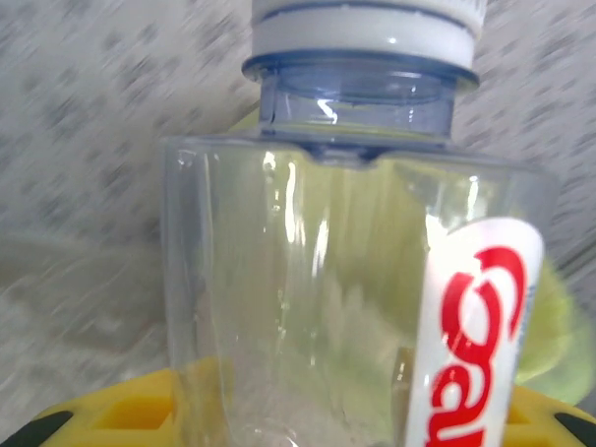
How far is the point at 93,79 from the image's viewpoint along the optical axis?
364 millimetres

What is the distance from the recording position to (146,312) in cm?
45.9

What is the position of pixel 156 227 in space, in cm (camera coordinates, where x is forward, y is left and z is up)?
(51.4, 18.7, -0.6)

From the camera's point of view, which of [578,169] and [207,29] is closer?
[207,29]

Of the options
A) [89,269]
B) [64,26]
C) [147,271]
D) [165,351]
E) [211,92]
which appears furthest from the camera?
[147,271]

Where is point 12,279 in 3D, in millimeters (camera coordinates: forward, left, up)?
(418, 310, -60)

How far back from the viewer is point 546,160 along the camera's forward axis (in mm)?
557

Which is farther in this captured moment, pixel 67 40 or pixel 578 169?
pixel 578 169

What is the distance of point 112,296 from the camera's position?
17.88 inches

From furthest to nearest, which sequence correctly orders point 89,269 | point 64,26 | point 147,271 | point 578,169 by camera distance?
point 578,169
point 147,271
point 89,269
point 64,26

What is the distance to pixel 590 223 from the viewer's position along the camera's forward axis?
0.701 m

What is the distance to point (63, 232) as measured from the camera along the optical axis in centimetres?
48.5

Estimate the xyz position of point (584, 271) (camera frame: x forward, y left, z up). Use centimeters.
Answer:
(75.3, -57.3, -9.5)

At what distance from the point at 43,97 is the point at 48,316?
222 mm

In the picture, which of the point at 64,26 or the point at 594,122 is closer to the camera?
the point at 64,26

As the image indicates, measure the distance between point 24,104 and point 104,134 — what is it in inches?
2.83

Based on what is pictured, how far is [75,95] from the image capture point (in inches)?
14.62

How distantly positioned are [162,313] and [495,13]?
0.493 meters

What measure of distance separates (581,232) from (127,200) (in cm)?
78.9

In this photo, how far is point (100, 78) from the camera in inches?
14.38

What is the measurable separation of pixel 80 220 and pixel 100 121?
148 millimetres

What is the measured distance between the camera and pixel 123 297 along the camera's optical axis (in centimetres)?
46.0

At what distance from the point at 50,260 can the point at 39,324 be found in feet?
0.276
